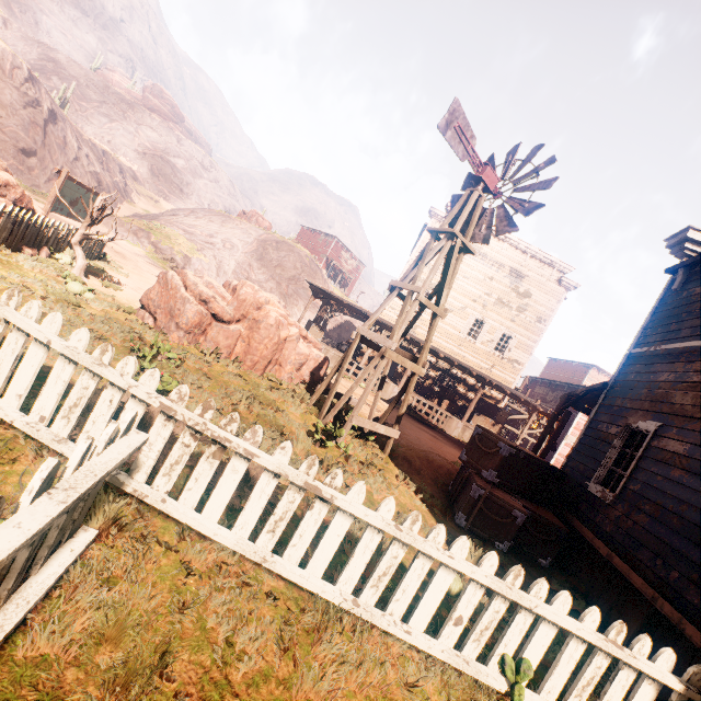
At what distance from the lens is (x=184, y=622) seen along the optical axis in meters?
2.29

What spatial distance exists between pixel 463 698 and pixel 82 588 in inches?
115

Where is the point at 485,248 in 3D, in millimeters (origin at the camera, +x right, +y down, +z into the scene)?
(8877, -6720, 23000)

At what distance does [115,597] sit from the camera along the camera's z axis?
2.11 m

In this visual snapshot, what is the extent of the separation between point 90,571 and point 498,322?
2394cm

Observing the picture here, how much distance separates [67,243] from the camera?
35.3ft

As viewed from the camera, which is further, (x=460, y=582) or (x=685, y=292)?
(x=685, y=292)

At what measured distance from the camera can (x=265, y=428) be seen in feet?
20.2

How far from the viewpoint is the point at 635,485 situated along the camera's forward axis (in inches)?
238

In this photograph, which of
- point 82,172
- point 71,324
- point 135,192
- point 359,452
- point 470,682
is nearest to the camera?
point 470,682

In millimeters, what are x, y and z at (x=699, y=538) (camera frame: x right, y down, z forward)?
(4498, 2422, 4520)

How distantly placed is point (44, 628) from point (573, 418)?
95.8ft

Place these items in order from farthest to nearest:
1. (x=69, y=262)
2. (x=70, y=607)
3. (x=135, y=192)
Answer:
(x=135, y=192)
(x=69, y=262)
(x=70, y=607)

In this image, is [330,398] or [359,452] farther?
[330,398]

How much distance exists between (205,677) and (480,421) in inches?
829

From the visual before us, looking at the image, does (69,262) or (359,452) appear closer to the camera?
(359,452)

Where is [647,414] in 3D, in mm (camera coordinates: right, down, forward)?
(5710, 1230, 6730)

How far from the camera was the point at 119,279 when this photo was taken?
1212 centimetres

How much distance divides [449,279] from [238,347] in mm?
5602

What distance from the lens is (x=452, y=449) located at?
14.9 m

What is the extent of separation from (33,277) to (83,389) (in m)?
6.38

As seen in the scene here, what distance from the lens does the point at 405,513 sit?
5.95m

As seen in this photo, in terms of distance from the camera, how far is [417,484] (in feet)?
23.2
